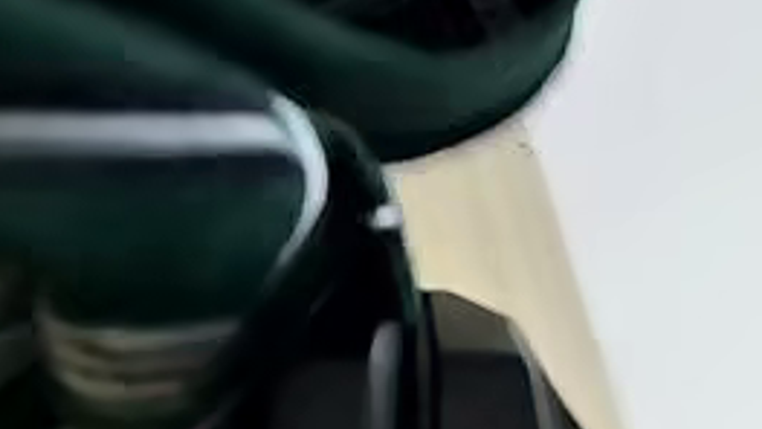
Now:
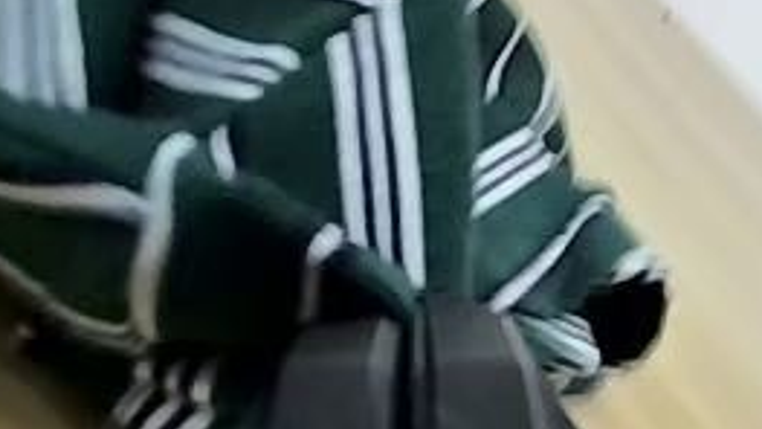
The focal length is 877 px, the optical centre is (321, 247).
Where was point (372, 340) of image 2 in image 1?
on the gripper
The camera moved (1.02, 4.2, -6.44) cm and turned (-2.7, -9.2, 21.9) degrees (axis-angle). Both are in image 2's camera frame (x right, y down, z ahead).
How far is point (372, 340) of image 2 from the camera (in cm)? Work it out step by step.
Match in image 1: it moves with the camera, so can't triangulate
Depth by eye ≈ 8.1 cm
